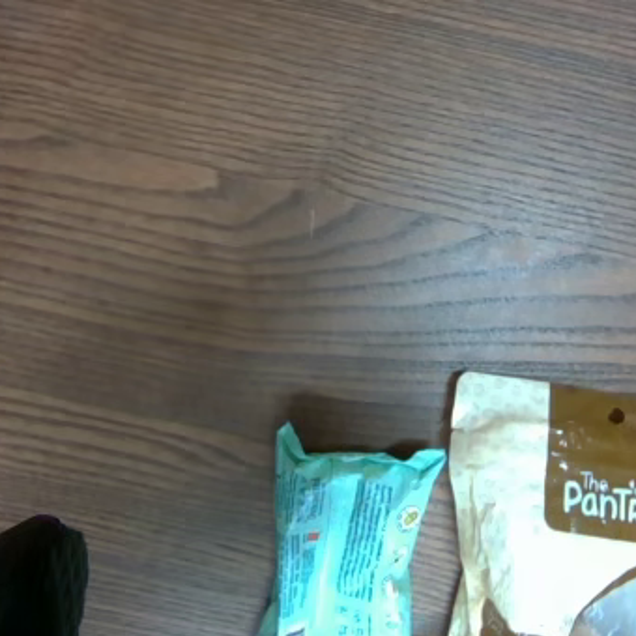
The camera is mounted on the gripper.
[request] As seen in the picture, which way should the gripper move horizontally to close the gap between itself and the PanTree pouch near column 586, row 468?
A) right
B) left
[reply] A
[request] Select right or left: where is the PanTree pouch near column 586, row 468 relative to the teal packet near column 350, row 498 in the photo?
A) right
B) left
[reply] A
[request] Can you tell me whether moving the gripper 70 mm forward would leave its fingertips short of the PanTree pouch near column 586, row 468?
A) No
B) Yes
[reply] B
